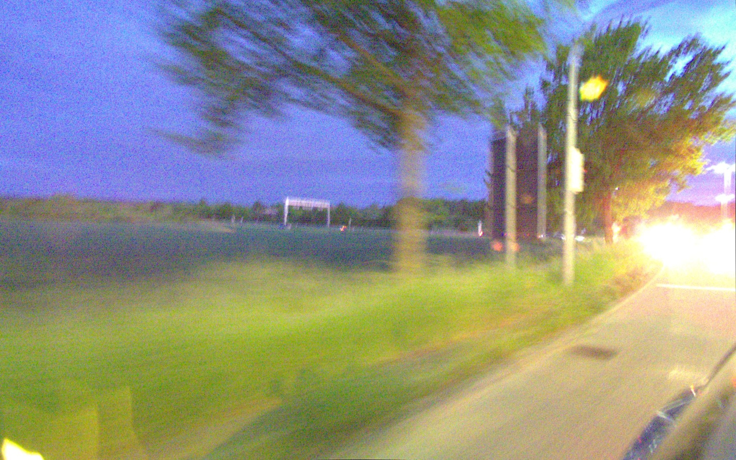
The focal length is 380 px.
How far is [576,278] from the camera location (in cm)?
825

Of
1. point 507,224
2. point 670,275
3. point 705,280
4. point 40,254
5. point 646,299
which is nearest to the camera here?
point 646,299

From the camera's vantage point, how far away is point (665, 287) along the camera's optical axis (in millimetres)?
10138

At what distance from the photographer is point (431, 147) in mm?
9348

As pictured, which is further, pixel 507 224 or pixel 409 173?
pixel 507 224

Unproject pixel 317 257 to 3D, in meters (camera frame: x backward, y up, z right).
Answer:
(-31.95, -2.60, -3.80)

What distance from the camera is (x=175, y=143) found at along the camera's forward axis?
6679 mm

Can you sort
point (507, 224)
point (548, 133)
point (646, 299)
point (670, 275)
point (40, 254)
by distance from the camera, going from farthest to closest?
point (40, 254), point (548, 133), point (670, 275), point (507, 224), point (646, 299)

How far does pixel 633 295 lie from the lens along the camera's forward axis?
826 centimetres

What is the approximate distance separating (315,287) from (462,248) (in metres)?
32.0

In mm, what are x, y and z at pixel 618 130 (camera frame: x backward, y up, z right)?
(-19920, 4782, 13382)

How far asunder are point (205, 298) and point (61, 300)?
4809 millimetres

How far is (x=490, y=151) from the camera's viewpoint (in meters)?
10.7

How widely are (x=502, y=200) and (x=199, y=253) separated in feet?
96.2

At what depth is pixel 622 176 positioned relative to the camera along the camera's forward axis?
18.7 meters

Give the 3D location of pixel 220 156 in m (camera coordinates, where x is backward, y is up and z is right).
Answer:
(-7.00, 1.21, -2.61)

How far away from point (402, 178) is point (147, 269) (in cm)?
2152

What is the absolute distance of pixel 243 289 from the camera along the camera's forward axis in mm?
16054

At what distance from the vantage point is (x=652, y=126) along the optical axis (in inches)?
689

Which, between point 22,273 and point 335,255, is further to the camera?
point 335,255

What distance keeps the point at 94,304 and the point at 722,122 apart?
82.9ft

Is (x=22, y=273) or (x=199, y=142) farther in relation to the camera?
(x=22, y=273)

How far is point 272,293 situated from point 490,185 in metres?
8.31
